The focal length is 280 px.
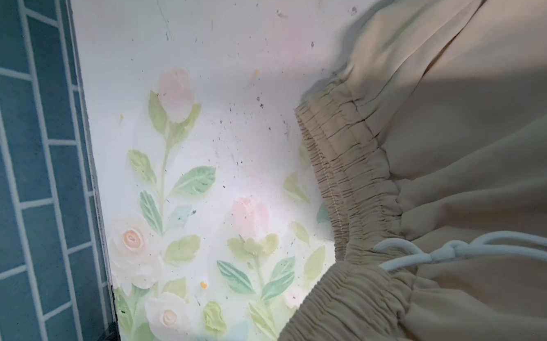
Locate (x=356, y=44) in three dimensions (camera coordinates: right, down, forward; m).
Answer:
(0.066, -0.091, 0.232)

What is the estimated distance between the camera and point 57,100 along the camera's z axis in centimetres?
35.3

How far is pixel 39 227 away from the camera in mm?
323

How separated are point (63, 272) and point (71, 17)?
0.884ft

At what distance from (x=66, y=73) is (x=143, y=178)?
167 mm

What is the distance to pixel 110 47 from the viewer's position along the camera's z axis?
303 mm

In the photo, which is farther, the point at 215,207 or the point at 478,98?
the point at 215,207

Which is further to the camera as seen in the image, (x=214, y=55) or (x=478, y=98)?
(x=214, y=55)

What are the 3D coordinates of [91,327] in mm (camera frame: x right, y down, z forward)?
(-251, 203, 366)

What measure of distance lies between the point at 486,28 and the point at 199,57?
0.234m

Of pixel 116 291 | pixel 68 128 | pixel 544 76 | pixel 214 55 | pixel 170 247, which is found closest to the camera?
pixel 544 76

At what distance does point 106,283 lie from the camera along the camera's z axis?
38.8cm

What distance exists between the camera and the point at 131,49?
296 mm

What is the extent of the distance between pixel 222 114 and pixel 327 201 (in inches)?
4.95

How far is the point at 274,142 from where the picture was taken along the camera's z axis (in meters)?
0.261

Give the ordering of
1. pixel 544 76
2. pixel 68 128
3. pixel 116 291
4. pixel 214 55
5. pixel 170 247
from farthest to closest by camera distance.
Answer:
1. pixel 68 128
2. pixel 116 291
3. pixel 170 247
4. pixel 214 55
5. pixel 544 76

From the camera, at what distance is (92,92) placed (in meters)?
0.314

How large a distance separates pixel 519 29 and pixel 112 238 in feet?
1.377

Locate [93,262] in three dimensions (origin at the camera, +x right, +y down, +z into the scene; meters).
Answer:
(-0.246, 0.119, 0.375)

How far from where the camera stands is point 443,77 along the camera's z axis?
0.732 feet

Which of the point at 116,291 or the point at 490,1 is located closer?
the point at 490,1

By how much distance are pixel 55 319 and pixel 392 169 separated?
415 millimetres

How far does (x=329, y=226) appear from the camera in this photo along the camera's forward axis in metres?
0.251
